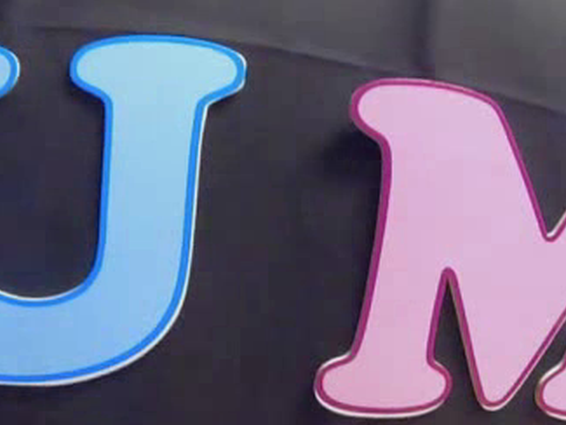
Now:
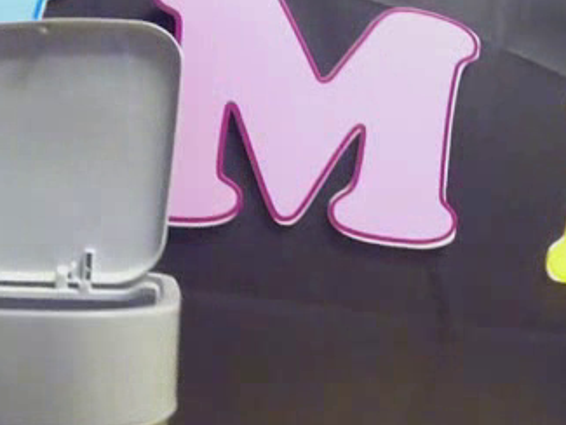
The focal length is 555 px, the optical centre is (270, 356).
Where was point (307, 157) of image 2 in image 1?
[524, 333]
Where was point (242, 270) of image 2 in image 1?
out of view
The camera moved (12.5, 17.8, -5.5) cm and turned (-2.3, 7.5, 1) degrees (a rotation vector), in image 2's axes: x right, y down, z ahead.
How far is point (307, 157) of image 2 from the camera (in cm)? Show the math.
In image 1: (524, 333)
Lens distortion: too large to triangulate
Depth ≈ 53.6 cm
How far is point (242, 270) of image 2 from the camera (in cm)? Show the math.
In image 1: out of view, so can't triangulate
Depth ≈ 57.8 cm
